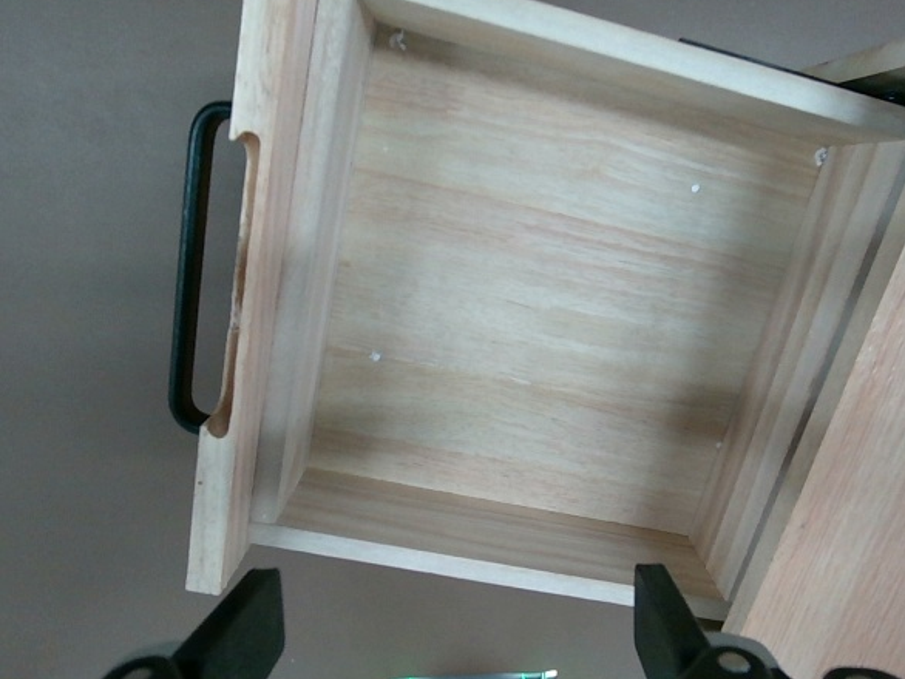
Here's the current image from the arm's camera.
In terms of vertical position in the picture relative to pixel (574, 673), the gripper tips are further up.
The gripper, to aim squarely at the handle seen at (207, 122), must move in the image up.
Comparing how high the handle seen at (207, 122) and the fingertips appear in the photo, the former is higher.
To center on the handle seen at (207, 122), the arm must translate left.
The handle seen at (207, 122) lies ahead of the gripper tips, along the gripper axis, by 13.1 centimetres.
